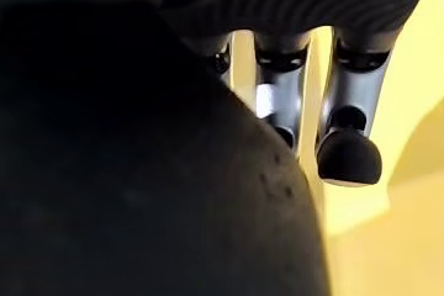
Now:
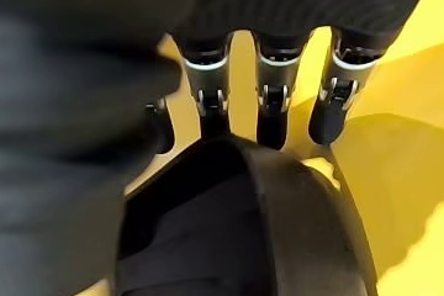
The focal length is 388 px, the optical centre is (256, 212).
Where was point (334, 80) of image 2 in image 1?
on the gripper
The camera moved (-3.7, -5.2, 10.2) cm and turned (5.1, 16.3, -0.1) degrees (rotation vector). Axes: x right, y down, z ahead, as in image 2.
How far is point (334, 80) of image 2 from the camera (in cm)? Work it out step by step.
Match in image 1: it moves with the camera, so can't triangulate
Estimated depth ~ 12.5 cm
